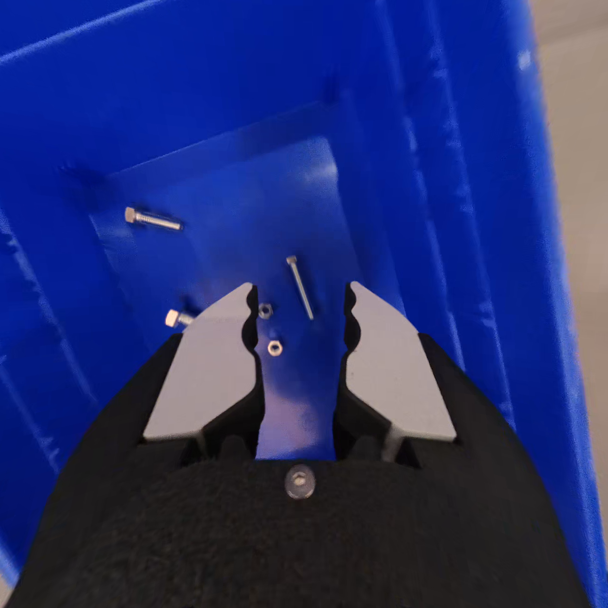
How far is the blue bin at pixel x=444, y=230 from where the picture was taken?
114 mm.
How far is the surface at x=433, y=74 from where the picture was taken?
92 mm.
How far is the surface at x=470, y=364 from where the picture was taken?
127 mm.
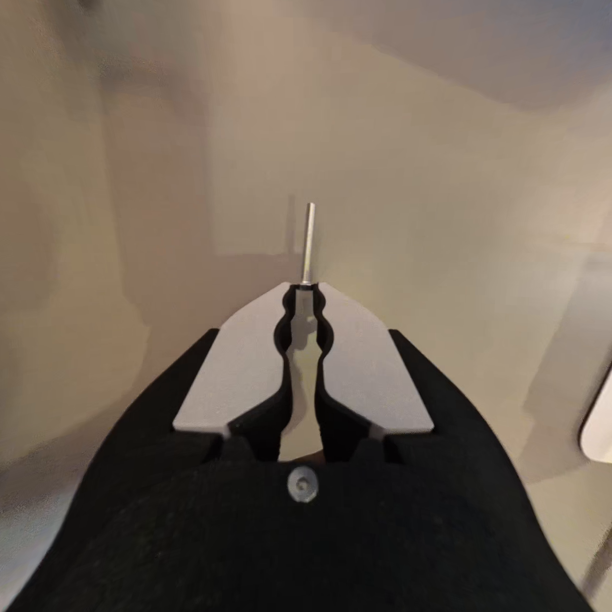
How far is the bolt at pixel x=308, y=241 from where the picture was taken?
135 mm.
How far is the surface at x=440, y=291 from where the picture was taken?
181 mm.
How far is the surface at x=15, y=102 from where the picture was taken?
126 mm.
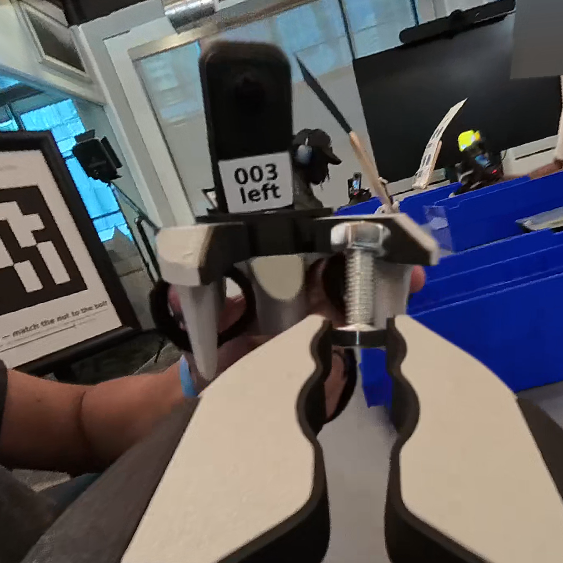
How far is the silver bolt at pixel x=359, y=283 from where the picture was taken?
137 mm.
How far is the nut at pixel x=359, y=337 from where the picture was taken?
132 mm.
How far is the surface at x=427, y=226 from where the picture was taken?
1573 mm.
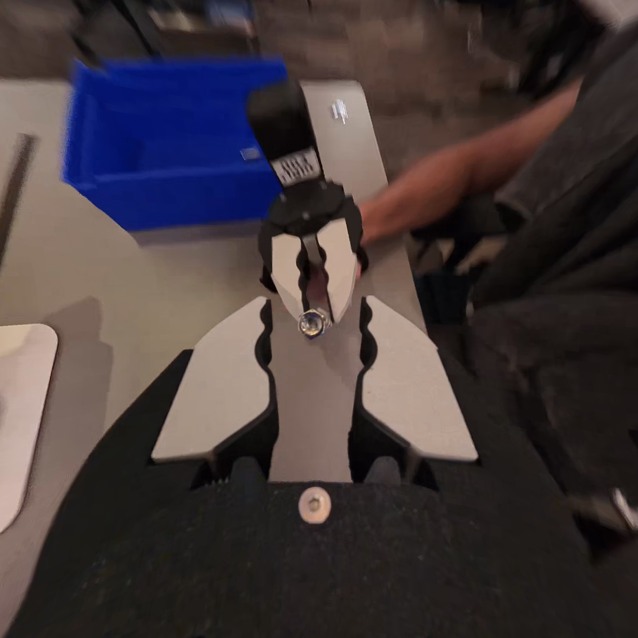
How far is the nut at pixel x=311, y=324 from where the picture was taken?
164 mm.
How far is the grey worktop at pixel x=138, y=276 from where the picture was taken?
376 mm.
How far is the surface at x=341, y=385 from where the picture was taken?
349 mm.
